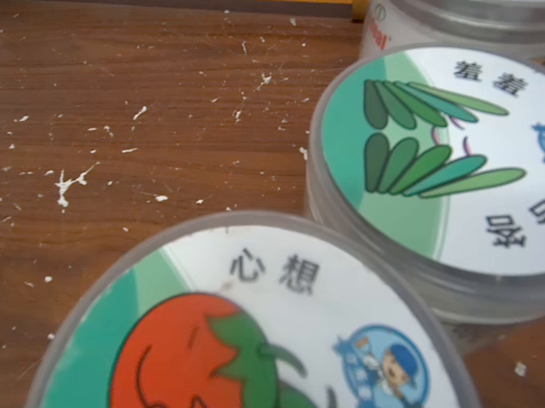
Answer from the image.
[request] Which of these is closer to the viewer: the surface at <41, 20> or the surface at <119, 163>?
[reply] the surface at <119, 163>
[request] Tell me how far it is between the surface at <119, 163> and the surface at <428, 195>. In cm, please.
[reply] about 18.8 centimetres
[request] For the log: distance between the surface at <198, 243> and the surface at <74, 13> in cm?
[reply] about 35.0 centimetres
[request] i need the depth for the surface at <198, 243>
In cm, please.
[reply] about 7.6 centimetres
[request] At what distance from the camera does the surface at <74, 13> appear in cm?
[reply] about 32.3 centimetres
